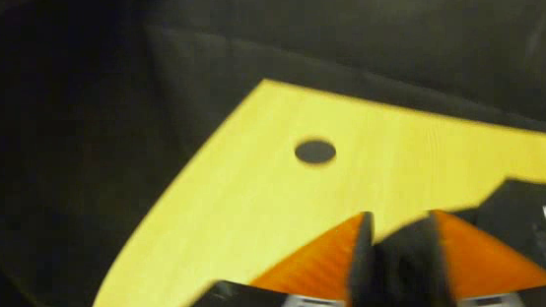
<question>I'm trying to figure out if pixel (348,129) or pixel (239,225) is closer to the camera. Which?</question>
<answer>pixel (239,225)</answer>
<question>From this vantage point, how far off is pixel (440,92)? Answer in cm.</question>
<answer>approx. 51.6 centimeters</answer>
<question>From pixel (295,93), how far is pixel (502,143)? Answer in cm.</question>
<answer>approx. 31.8 centimeters</answer>
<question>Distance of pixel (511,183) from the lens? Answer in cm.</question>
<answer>approx. 27.8 centimeters</answer>
